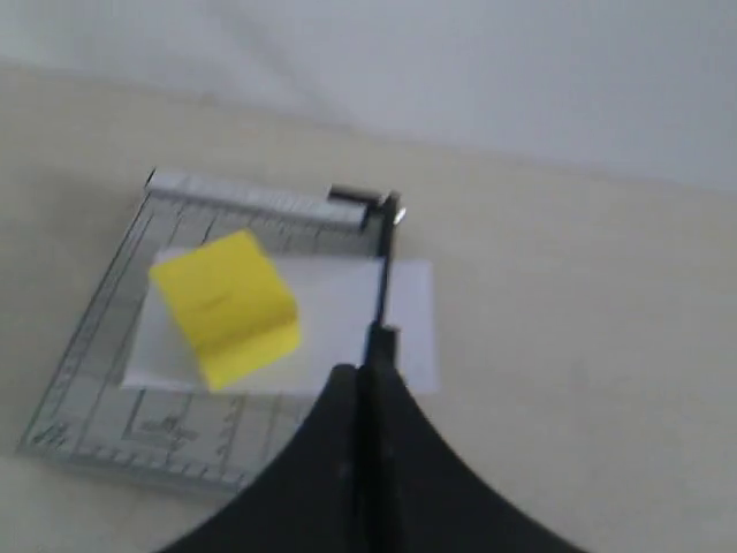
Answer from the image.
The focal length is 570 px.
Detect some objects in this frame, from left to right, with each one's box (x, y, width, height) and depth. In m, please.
- white paper: [121, 257, 318, 138], 0.383 m
- yellow sticky note pad: [150, 232, 151, 159], 0.304 m

